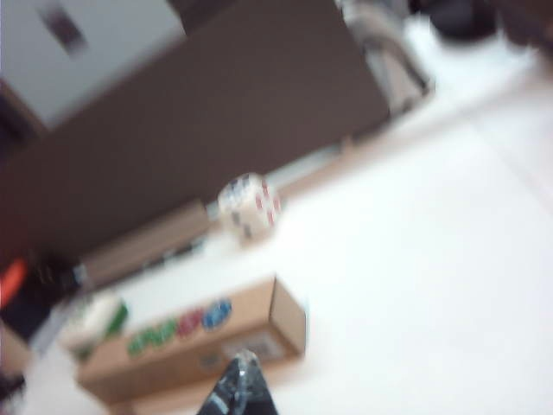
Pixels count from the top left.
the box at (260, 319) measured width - 8.0 centimetres
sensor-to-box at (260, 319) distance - 39.6 centimetres
